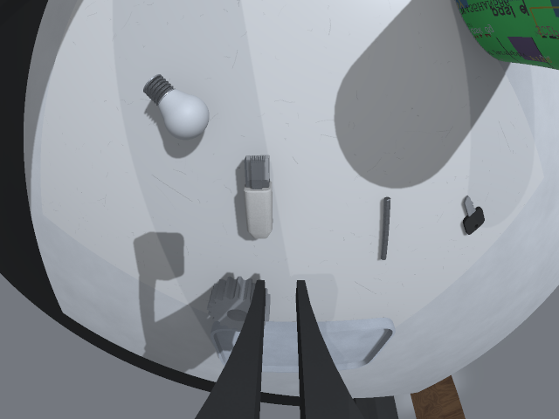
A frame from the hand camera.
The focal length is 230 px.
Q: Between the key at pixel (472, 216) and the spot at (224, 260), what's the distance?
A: It's about 0.187 m.
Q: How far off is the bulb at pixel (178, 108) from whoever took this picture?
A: Estimated at 0.086 m.
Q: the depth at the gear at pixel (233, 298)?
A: Its depth is about 0.148 m.
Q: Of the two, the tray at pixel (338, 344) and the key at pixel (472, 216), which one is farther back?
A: I think the tray.
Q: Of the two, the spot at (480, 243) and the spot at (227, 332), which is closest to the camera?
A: The closer one is the spot at (480, 243).
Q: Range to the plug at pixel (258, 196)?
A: Looks like 0.113 m.
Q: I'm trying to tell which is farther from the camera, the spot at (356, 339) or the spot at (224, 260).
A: It's the spot at (356, 339).
